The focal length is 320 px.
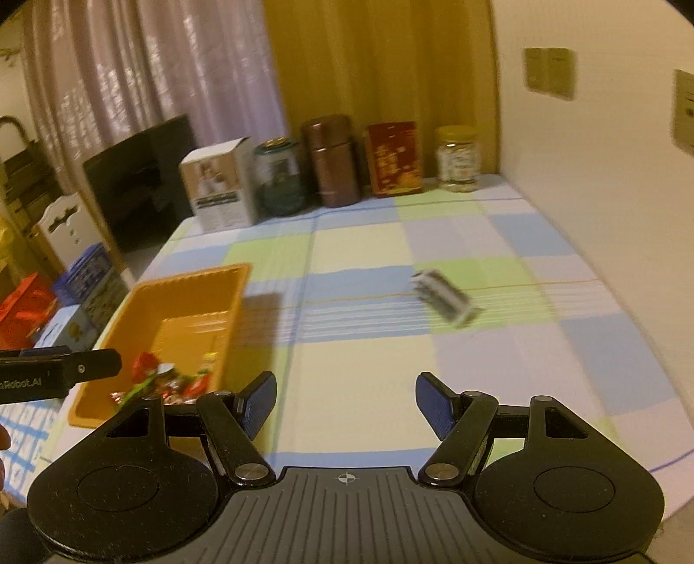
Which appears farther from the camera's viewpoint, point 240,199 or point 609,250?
point 240,199

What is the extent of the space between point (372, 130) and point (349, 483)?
2.150ft

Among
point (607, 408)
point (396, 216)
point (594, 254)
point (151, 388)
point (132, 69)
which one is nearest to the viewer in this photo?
point (607, 408)

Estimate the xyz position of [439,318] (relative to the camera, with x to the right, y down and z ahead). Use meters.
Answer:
(0.118, 0.023, 0.393)

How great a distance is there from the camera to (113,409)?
32.4 cm

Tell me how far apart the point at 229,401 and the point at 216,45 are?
1732 millimetres

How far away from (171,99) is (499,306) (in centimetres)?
174.5

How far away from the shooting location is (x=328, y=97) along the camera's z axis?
62.4 centimetres

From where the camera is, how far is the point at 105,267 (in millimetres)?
855

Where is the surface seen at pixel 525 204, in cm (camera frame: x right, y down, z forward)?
(38.0, -19.9, 58.5)

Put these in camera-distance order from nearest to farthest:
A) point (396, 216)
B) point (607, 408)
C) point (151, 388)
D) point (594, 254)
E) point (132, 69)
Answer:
point (607, 408), point (151, 388), point (594, 254), point (396, 216), point (132, 69)

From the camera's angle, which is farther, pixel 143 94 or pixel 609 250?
pixel 143 94

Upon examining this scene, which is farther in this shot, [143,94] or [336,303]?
[143,94]

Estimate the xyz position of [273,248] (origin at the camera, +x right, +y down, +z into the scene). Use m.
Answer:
(-0.136, -0.097, 0.601)

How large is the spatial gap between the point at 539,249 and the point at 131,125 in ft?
6.278

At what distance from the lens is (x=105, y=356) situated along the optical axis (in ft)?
0.527

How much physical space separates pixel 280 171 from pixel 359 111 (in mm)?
229

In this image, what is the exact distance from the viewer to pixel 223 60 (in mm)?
1175

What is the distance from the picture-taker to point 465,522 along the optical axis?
1.66 inches

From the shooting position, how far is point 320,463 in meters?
0.275

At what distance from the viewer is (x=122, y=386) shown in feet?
1.162

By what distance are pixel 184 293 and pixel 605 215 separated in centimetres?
65.1

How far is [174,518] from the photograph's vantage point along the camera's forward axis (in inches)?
1.57
